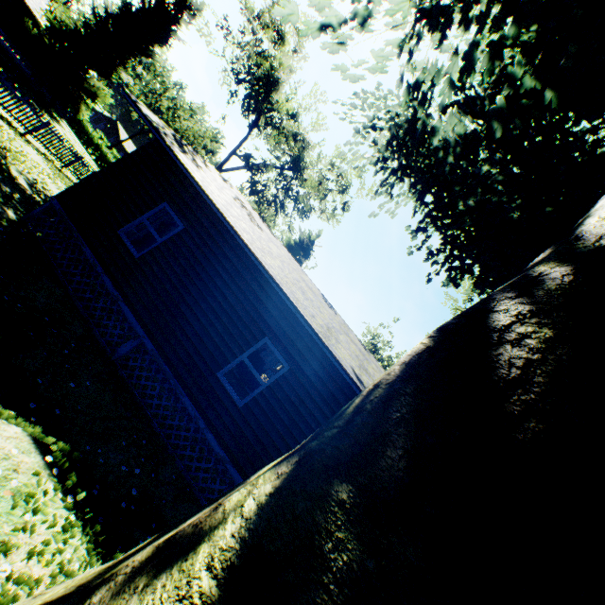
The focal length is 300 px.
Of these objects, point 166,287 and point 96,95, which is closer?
point 166,287

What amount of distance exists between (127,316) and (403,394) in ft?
27.5

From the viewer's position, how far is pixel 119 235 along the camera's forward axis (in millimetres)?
8602

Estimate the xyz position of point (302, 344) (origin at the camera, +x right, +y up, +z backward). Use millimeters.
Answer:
(-13, -1117, -8031)

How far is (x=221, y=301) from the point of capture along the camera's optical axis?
824cm

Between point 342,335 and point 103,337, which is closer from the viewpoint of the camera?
point 103,337

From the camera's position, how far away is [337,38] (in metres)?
7.48

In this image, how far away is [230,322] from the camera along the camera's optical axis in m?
8.11

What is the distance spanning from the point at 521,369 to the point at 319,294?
11156mm

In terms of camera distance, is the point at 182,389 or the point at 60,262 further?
the point at 60,262

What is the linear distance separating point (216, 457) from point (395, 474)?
23.9 ft

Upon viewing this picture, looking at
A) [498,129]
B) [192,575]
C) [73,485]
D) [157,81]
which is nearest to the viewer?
[192,575]

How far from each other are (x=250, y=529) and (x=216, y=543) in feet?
0.53

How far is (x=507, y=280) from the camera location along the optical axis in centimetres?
767

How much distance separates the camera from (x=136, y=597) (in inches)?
46.8

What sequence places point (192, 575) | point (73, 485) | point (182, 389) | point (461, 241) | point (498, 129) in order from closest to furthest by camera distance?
point (192, 575), point (73, 485), point (498, 129), point (182, 389), point (461, 241)

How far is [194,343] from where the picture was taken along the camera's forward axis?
26.1 ft

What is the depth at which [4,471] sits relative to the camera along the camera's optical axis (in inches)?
125

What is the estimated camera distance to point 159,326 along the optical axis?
802cm

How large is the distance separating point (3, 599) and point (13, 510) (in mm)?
735

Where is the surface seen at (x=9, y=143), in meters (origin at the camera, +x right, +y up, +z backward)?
(-11.79, 6.42, -12.19)

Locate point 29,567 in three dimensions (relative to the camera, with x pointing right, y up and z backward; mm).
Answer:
(-2532, -2462, -2809)

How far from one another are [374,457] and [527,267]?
1909 millimetres
